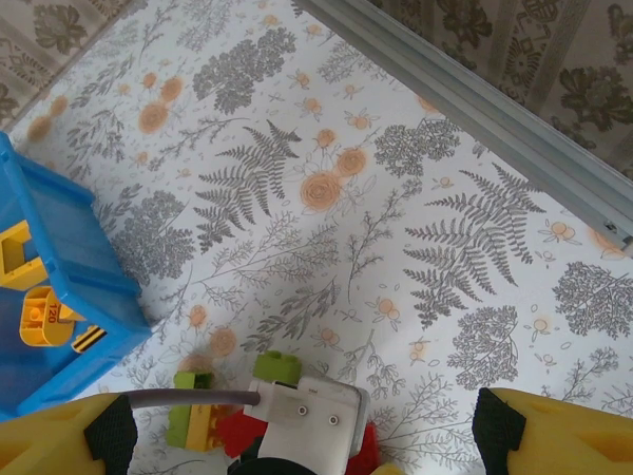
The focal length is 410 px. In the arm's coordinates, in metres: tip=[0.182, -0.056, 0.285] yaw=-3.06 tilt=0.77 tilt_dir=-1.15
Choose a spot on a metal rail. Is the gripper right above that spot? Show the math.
Metal rail: at (485, 107)
Going straight down, the gripper lands at: (400, 378)
Offset right in the image ≈ 0.098 m
Offset up in the image ≈ 0.241 m
Image right, in the arm's axes = (cos(yaw), sin(yaw)) = (cos(-3.06), sin(-3.06)) = (-0.997, -0.082)
Image up, in the arm's axes = (-sin(yaw), cos(yaw)) = (0.082, -0.997)
Move = offset right × image right + offset up × image up = 0.098 × (-0.997, -0.082) + 0.241 × (0.082, -0.997) = (-0.078, -0.248) m
Target = tip + move = (0.182, -0.056) + (-0.078, -0.248) = (0.104, -0.304) m
Length of the move = √((-0.078)² + (-0.248)²) = 0.260 m
Lined up (within 0.02 m)? 0.260 ≥ 0.02, so no
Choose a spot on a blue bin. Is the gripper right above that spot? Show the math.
Blue bin: at (62, 211)
Going straight down, the gripper lands at: (400, 378)
Offset right in the image ≈ -0.316 m
Offset up in the image ≈ 0.166 m
Image right, in the arm's axes = (cos(yaw), sin(yaw)) = (cos(-3.06), sin(-3.06)) = (-0.997, -0.082)
Image up, in the arm's axes = (-sin(yaw), cos(yaw)) = (0.082, -0.997)
Move = offset right × image right + offset up × image up = -0.316 × (-0.997, -0.082) + 0.166 × (0.082, -0.997) = (0.329, -0.140) m
Target = tip + move = (0.182, -0.056) + (0.329, -0.140) = (0.511, -0.196) m
Length of the move = √(0.329² + (-0.140)²) = 0.358 m
Lined up (within 0.02 m)? 0.358 ≥ 0.02, so no
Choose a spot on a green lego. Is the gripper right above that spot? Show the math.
Green lego: at (276, 366)
Going straight down, the gripper lands at: (400, 378)
Offset right in the image ≈ -0.097 m
Offset up in the image ≈ 0.011 m
Image right, in the arm's axes = (cos(yaw), sin(yaw)) = (cos(-3.06), sin(-3.06)) = (-0.997, -0.082)
Image up, in the arm's axes = (-sin(yaw), cos(yaw)) = (0.082, -0.997)
Move = offset right × image right + offset up × image up = -0.097 × (-0.997, -0.082) + 0.011 × (0.082, -0.997) = (0.098, -0.003) m
Target = tip + move = (0.182, -0.056) + (0.098, -0.003) = (0.280, -0.059) m
Length of the move = √(0.098² + (-0.003)²) = 0.098 m
Lined up (within 0.02 m)? 0.098 ≥ 0.02, so no
